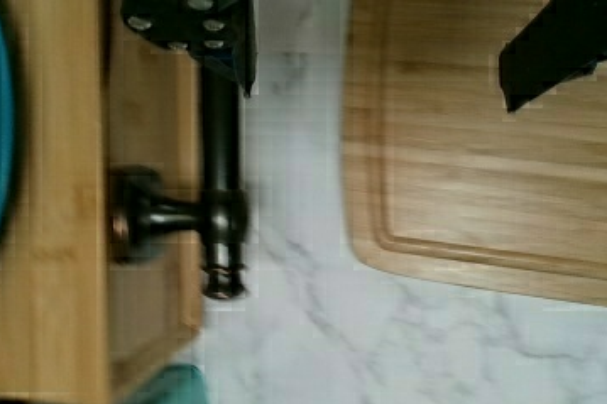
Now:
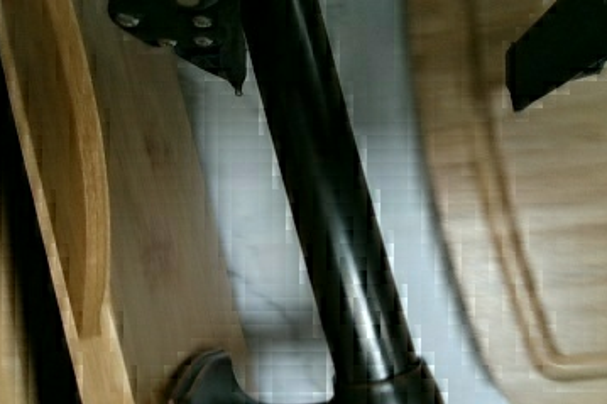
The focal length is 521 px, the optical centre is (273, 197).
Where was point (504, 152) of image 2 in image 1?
[385, 109]
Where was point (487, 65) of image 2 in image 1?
[388, 53]
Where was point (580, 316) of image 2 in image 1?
[406, 214]
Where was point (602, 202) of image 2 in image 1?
[434, 149]
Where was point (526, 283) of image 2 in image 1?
[380, 189]
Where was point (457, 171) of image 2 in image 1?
[355, 115]
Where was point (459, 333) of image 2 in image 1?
[340, 216]
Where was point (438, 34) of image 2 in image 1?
[364, 28]
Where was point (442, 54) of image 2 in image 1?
[363, 41]
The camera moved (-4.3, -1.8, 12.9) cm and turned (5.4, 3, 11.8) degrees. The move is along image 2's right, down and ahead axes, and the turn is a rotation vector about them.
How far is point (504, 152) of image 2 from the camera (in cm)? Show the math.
In image 1: (385, 109)
Lens distortion: small
With the camera's turn undone = (385, 109) rotated by (-5.4, -3, -11.8) degrees = (341, 141)
Shift in x = 341 − 504 = -163 px
Pixels from centre = 341 − 273 = 68 px
Depth = (focal length × move right − pixels from centre × move ahead) ÷ shift = (521 × (-4.3) − 68 × 12.9) ÷ (-163) = (-2240.3 − 877.2) ÷ (-163) = -3117.5 ÷ (-163) = 19.1 cm
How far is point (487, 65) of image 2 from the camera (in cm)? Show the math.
In image 1: (388, 53)
Lens distortion: small
With the camera's turn undone = (388, 53) rotated by (-5.4, -3, -11.8) degrees = (332, 88)
Shift in x = 332 − 487 = -155 px
Pixels from centre = 332 − 273 = 59 px
Depth = (focal length × move right − pixels from centre × move ahead) ÷ shift = (521 × (-4.3) − 59 × 12.9) ÷ (-155) = (-2240.3 − 761.1) ÷ (-155) = -3001.4 ÷ (-155) = 19.4 cm
